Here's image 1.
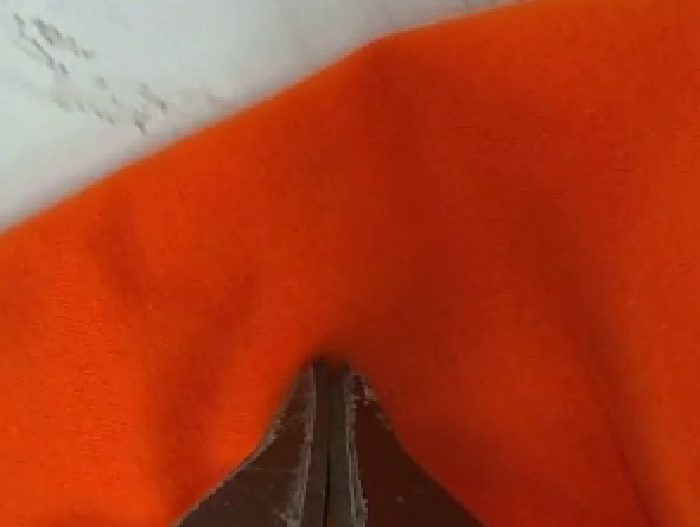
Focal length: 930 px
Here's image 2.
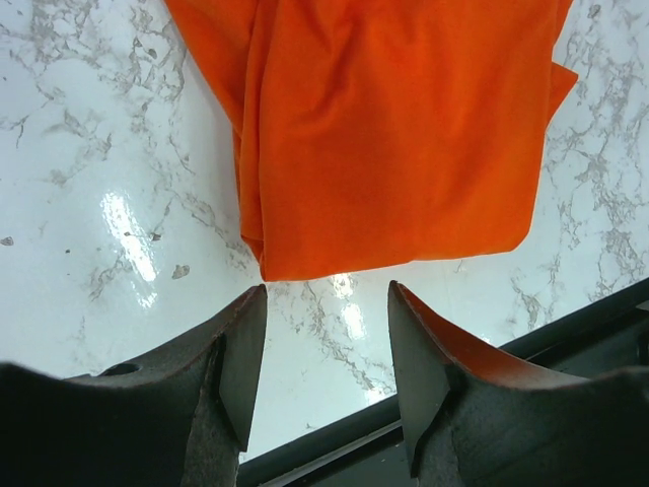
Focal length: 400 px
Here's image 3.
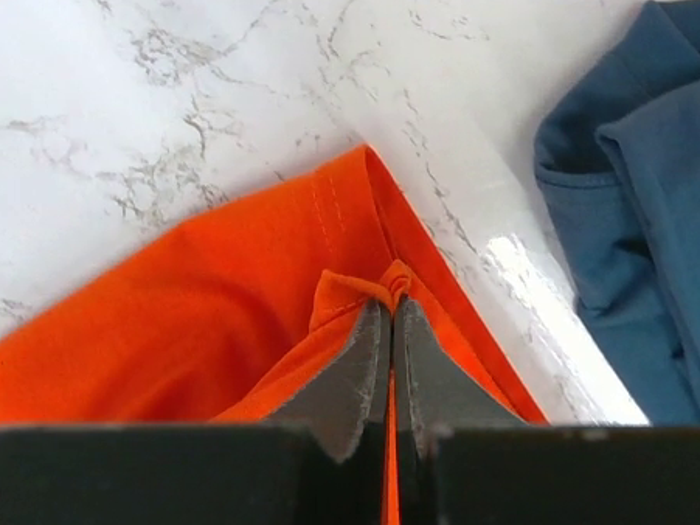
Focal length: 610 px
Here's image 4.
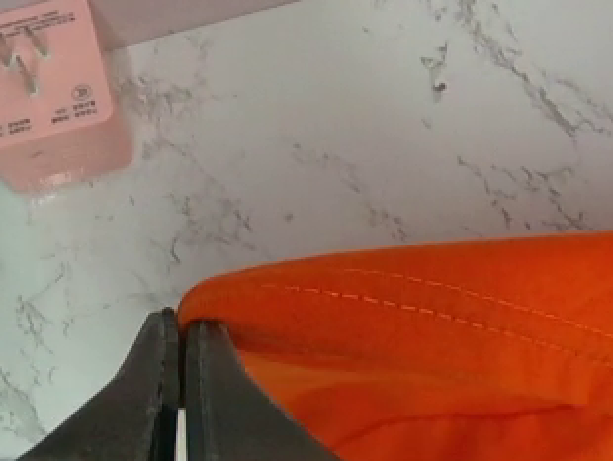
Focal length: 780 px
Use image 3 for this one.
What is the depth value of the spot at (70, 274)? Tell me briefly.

It's about 0.215 m away.

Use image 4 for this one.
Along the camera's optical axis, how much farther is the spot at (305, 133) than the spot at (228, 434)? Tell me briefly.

0.282 m farther.

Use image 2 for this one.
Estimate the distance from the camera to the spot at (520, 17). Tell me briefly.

About 0.226 m.

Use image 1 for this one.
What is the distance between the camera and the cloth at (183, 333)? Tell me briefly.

I'd estimate 0.148 m.

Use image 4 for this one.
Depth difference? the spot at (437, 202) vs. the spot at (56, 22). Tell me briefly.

Close to 0.063 m.

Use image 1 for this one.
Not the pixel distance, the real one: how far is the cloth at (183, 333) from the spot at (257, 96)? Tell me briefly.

Roughly 0.039 m in a straight line.

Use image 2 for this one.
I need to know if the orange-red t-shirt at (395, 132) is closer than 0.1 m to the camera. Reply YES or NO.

NO

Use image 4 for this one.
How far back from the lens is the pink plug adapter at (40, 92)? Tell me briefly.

0.299 m or so.

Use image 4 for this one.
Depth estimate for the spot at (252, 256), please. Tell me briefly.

Maybe 0.356 m.

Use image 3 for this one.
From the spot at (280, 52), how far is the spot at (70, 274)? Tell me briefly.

Roughly 0.104 m.

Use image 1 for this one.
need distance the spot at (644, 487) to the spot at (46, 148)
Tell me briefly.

0.109 m or so.

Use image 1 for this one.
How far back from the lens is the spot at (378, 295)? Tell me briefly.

Maybe 0.146 m.

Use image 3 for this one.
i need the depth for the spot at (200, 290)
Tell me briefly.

Roughly 0.203 m from the viewpoint.

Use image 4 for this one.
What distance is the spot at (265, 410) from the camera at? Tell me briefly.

0.097 m, roughly.

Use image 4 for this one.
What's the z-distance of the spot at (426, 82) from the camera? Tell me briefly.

I'd say 0.381 m.

